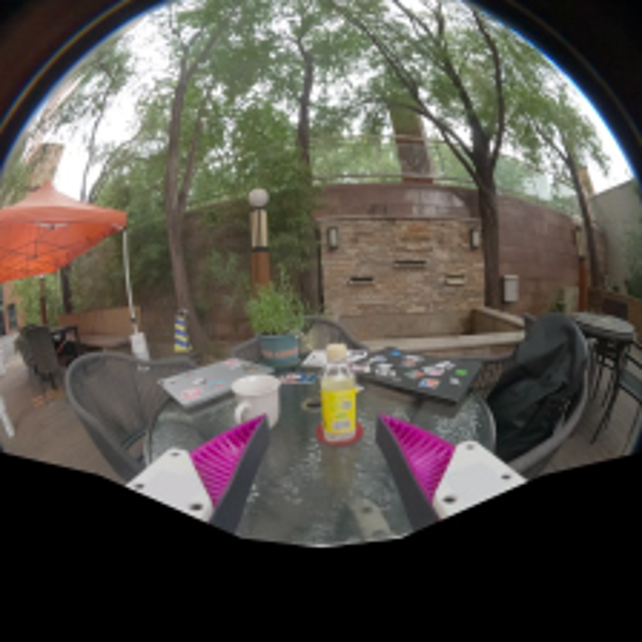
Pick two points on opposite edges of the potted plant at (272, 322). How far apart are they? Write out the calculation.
Real size ≈ 16.8 cm
Endpoints: (250, 322), (302, 322)
Size in pixels = 302 - 250 = 52 px
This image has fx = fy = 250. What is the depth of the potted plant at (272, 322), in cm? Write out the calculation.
Distance = focal length * real size / size in pixels = 250 * 16.8 / 52 = 80.8 cm
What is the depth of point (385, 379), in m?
0.64
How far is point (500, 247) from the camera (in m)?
2.90
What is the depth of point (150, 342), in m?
3.26
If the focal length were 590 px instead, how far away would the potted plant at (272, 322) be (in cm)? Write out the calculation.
Distance = focal length * real size / size in pixels = 590 * 16.8 / 52 = 190.6 cm
